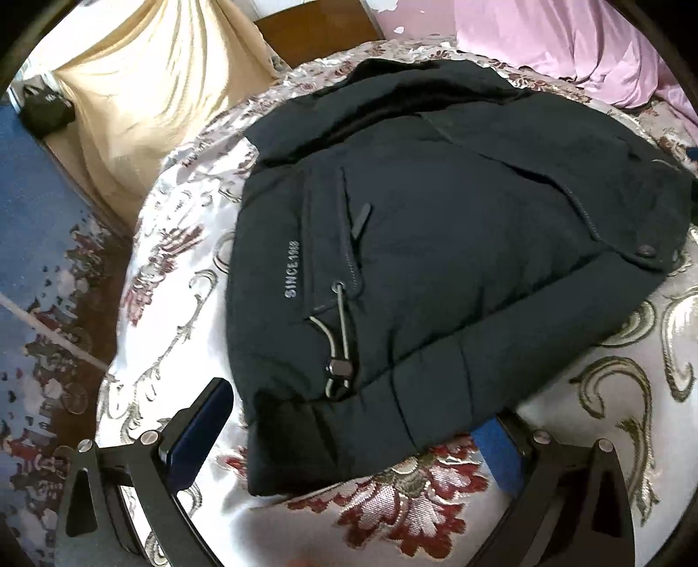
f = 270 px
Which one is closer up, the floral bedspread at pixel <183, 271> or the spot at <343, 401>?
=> spot at <343, 401>
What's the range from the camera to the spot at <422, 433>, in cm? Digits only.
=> 8.7
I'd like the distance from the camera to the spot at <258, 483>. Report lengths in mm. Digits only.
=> 92
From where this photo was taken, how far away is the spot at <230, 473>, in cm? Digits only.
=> 10.7
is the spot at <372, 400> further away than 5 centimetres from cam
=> Yep
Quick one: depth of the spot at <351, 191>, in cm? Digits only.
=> 18.8
